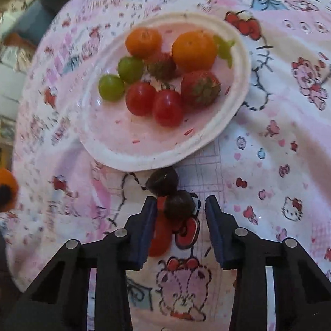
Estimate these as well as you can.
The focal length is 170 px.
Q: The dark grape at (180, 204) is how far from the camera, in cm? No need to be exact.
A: 13
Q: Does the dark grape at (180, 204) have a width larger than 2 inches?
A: No.
